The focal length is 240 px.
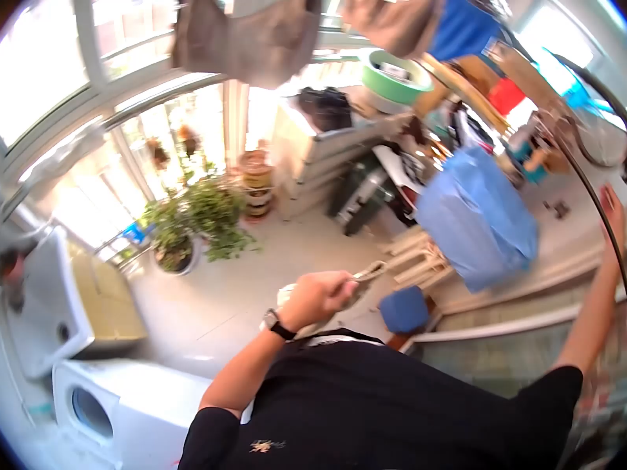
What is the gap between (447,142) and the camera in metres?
1.342

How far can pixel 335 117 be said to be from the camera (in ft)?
3.109

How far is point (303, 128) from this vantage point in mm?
961

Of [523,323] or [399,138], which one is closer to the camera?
[523,323]

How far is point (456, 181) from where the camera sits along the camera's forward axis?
3.362 feet

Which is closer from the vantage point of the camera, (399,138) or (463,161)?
(463,161)

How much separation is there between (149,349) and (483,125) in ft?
8.902

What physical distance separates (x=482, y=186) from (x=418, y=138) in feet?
2.560

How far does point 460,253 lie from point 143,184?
1656mm

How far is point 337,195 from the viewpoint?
1639 mm

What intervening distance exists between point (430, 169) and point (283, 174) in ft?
3.469

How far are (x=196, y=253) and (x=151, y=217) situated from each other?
0.348 m

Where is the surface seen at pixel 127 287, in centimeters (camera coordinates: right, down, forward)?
(-114.5, 31.8, 113.2)

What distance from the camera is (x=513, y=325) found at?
3.233 ft

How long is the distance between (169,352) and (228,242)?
808mm

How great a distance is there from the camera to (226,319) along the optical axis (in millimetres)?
1460

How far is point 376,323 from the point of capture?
1591 millimetres

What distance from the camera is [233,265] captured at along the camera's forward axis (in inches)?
59.68

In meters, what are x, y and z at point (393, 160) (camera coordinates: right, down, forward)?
(0.440, -0.411, 1.240)

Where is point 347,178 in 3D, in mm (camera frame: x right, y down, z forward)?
(216, -361, 1497)

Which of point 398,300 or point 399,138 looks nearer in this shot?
point 398,300
